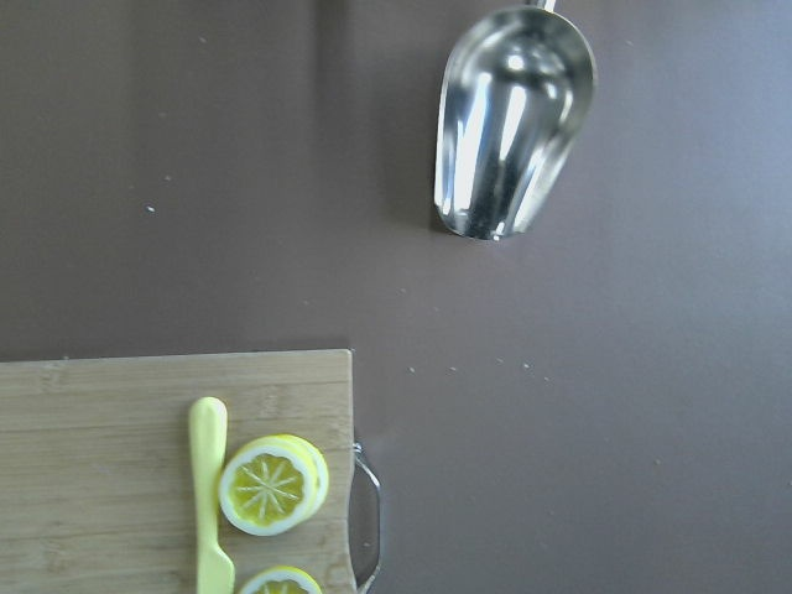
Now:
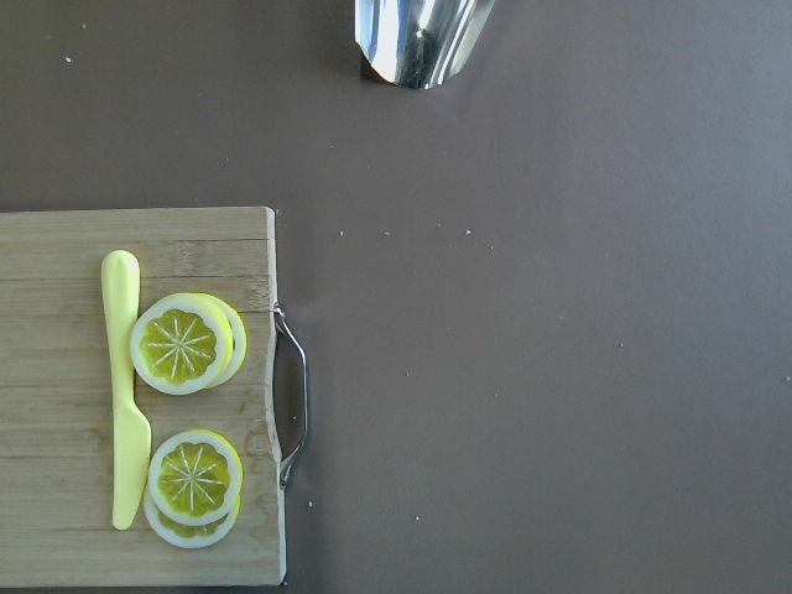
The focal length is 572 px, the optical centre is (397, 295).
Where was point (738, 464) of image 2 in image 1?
[754, 563]
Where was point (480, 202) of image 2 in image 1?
[535, 339]
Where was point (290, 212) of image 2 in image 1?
[364, 351]
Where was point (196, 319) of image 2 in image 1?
[284, 462]
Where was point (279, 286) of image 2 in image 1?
[354, 421]
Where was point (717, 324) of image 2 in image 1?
[734, 442]
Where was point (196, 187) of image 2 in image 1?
[274, 328]
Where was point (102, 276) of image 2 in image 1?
[189, 423]
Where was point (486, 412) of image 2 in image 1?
[543, 530]
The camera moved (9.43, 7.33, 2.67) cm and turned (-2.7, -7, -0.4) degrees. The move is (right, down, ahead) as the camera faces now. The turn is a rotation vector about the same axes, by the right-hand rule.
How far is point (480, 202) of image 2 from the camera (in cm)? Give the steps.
In image 1: (535, 339)
Lens distortion: small
Without the rotation = (535, 339) rotated by (2.7, 7, 0.4) degrees = (611, 314)
Parallax in x = 611 − 480 = 131 px
Pixels from centre = 611 − 397 = 214 px
Depth = (focal length × move right − pixels from centre × move ahead) ÷ parallax = (572 × 9.43 − 214 × 2.67) ÷ 131 = (5393.96 − 571.38) ÷ 131 = 4822.58 ÷ 131 = 36.8 cm
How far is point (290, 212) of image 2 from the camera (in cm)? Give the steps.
In image 1: (364, 351)
Lens distortion: small
Without the rotation = (364, 351) rotated by (2.7, 7, 0.4) degrees = (434, 324)
Parallax in x = 434 − 290 = 144 px
Pixels from centre = 434 − 397 = 37 px
Depth = (focal length × move right − pixels from centre × move ahead) ÷ parallax = (572 × 9.43 − 37 × 2.67) ÷ 144 = (5393.96 − 98.79) ÷ 144 = 5295.17 ÷ 144 = 36.8 cm
